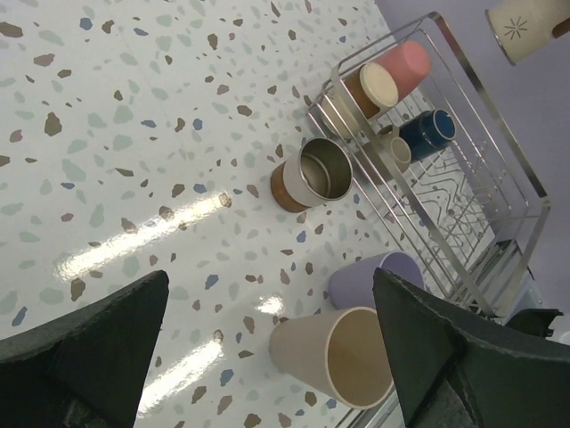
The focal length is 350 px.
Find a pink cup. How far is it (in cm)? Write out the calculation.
Position in the image: (406, 61)
Edges: (395, 47), (418, 84)
Apparent size = sqrt((418 - 395)^2 + (84 - 47)^2) = 44 px
Actual size ≈ 5.9 cm
Distance = focal length * actual size / apparent size = 350 * 5.9 / 44 = 46.9 cm
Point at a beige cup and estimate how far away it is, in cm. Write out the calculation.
Position in the image: (301, 351)
Edges: (321, 314), (337, 399)
Apparent size = sqrt((337 - 321)^2 + (399 - 314)^2) = 86 px
Actual size ≈ 7.5 cm
Distance = focal length * actual size / apparent size = 350 * 7.5 / 86 = 30.5 cm
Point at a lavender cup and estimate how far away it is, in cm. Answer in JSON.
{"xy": [351, 283], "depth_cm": 41.6}
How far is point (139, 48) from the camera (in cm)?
40.4
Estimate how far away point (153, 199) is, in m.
0.374
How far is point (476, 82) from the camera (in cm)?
59.2
